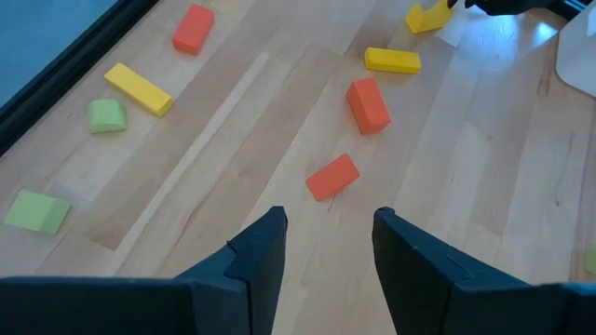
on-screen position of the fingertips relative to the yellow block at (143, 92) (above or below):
below
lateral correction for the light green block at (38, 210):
left by 24 centimeters
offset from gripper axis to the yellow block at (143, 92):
left by 18 centimeters; up by 2 centimeters
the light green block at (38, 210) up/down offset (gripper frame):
down by 7 centimeters
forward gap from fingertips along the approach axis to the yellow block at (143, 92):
24 centimeters
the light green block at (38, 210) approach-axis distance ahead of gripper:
14 centimeters
